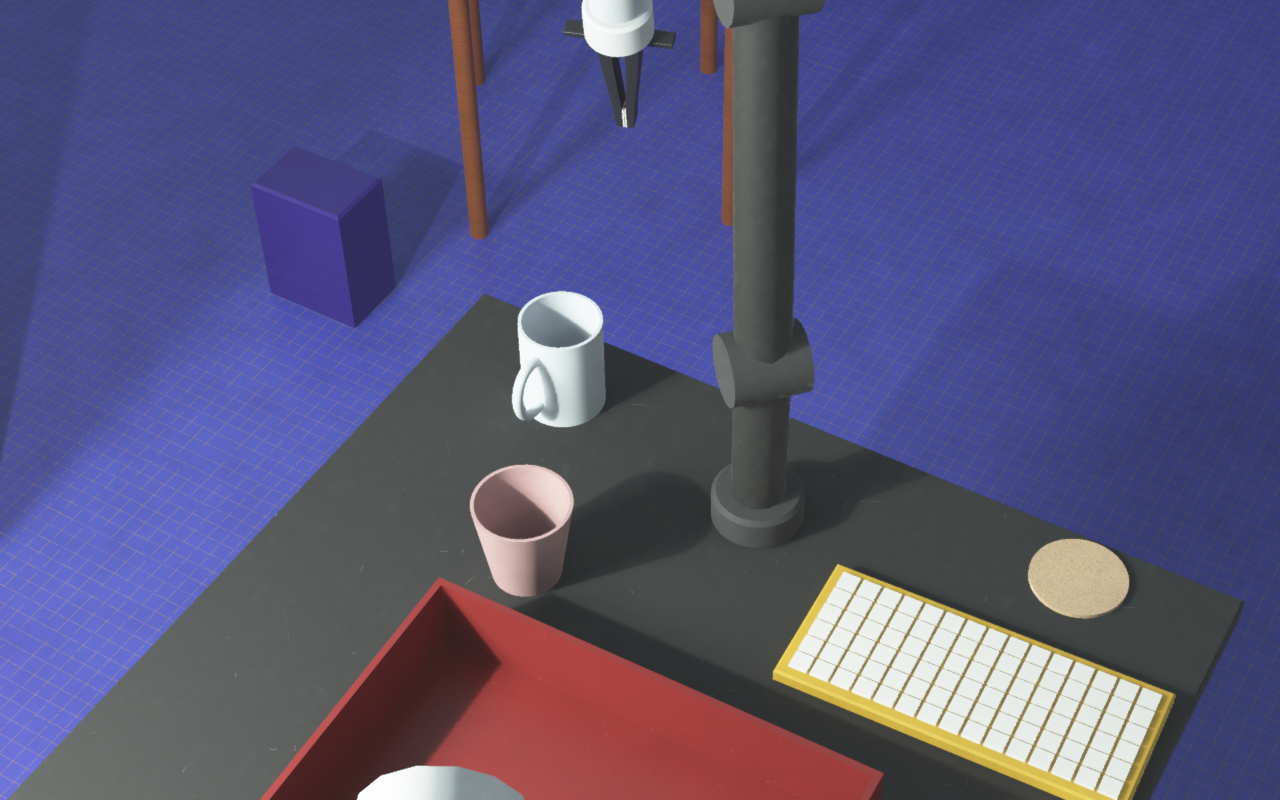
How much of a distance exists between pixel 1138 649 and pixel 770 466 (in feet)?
1.126

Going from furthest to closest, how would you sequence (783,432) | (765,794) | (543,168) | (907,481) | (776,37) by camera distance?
(543,168)
(907,481)
(783,432)
(765,794)
(776,37)

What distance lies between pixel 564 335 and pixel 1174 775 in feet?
3.250

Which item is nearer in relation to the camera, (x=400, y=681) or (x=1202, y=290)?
(x=400, y=681)

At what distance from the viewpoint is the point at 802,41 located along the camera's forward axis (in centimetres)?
346.8

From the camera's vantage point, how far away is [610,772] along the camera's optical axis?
65.38 inches

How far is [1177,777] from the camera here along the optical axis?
2.442 meters

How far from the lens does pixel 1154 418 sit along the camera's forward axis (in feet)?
9.349

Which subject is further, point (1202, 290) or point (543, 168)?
point (543, 168)

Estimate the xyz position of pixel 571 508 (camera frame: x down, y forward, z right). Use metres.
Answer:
(0.091, 1.745, -0.057)

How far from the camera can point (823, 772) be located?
5.251 feet

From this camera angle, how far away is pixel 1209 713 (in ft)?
8.219

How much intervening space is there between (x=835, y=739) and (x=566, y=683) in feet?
0.733

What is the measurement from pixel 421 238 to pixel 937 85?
2.917ft

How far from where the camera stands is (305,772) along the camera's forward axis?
1601 mm

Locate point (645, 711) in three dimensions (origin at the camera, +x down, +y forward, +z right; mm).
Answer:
(250, 1673, 4)

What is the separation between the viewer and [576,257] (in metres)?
3.098
